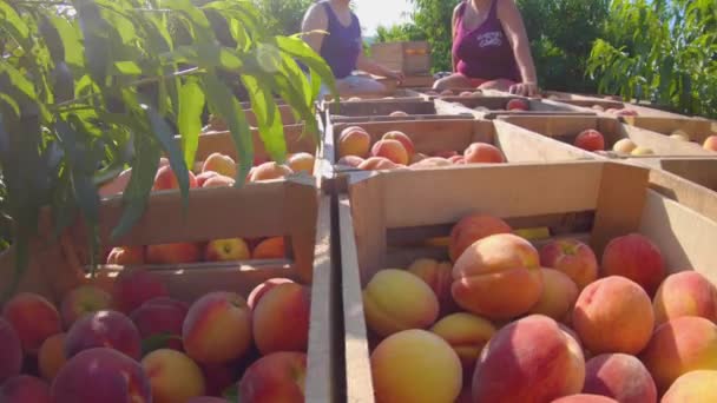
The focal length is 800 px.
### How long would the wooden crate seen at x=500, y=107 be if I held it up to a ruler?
Approx. 1.5 feet.

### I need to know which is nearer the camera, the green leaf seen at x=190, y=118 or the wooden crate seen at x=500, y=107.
The green leaf.

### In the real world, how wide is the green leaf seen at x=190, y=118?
Approx. 0.1 feet.

